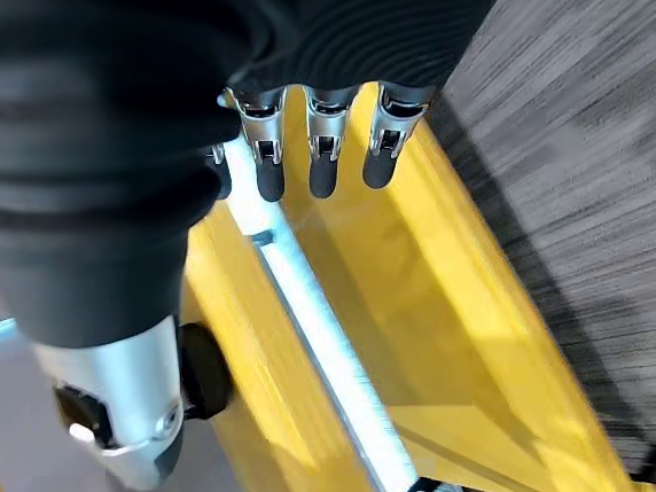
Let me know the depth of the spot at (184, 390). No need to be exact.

That's 44 centimetres.

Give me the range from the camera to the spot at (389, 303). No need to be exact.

Somewhere near 73 centimetres.

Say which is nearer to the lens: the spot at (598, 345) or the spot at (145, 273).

Should be the spot at (145, 273).

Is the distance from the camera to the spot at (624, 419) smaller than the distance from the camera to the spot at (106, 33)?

no

